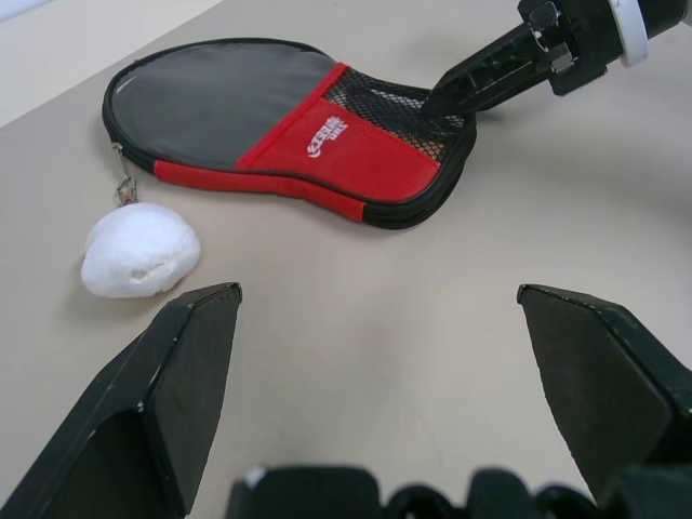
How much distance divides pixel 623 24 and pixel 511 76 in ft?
0.183

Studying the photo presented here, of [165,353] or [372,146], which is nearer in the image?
[165,353]

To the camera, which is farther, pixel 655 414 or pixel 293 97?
pixel 293 97

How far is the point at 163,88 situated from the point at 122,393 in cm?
32.7

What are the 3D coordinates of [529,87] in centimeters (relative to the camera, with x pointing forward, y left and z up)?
(24.6, -10.7, 10.2)

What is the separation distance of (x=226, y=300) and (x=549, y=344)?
0.070m

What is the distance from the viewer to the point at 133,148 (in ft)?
0.923

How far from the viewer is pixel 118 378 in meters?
0.062

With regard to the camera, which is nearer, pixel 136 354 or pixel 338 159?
pixel 136 354

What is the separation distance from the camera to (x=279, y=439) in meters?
0.180

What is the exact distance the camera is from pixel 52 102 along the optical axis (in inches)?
13.63

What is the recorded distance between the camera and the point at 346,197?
24.6cm

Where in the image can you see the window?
(216, 97)

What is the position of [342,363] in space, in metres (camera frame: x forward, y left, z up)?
(0.199, 0.002, -0.048)

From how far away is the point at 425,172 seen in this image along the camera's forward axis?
24.8 cm

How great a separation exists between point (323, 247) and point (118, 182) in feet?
0.489

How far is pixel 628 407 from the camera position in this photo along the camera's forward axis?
65mm

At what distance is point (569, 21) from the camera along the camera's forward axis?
0.728ft
